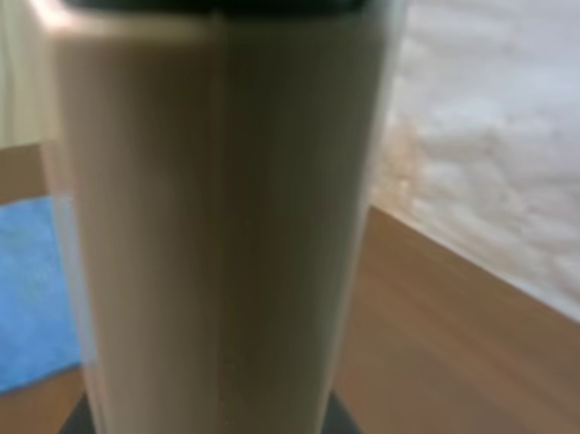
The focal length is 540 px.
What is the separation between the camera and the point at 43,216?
1.942 ft

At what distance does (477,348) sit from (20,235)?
0.47 meters

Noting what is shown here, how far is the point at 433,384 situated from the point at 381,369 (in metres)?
0.04

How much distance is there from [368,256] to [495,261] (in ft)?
0.41

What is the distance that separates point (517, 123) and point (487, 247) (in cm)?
13.0

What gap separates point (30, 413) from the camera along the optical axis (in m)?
0.36

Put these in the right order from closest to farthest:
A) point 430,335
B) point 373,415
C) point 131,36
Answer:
point 131,36 < point 373,415 < point 430,335

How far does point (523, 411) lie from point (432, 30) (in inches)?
14.80

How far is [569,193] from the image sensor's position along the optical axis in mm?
512

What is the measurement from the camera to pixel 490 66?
0.55 meters

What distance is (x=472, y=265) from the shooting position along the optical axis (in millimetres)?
595

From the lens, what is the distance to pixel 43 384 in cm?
38.3

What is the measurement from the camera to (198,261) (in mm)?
51

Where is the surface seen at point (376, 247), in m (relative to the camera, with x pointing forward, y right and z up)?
(0.611, 0.092, -0.033)

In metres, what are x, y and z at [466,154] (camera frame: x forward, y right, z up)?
(0.584, 0.178, 0.065)

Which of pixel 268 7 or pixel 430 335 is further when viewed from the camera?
pixel 430 335

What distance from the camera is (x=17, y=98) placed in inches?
56.76

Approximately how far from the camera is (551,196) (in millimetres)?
525

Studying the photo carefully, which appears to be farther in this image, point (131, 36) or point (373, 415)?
point (373, 415)

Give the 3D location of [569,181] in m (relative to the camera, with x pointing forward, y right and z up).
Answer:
(0.509, 0.240, 0.031)

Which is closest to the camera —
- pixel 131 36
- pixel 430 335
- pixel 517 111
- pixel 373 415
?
pixel 131 36

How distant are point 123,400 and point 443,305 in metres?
0.50

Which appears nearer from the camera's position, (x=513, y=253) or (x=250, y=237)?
(x=250, y=237)
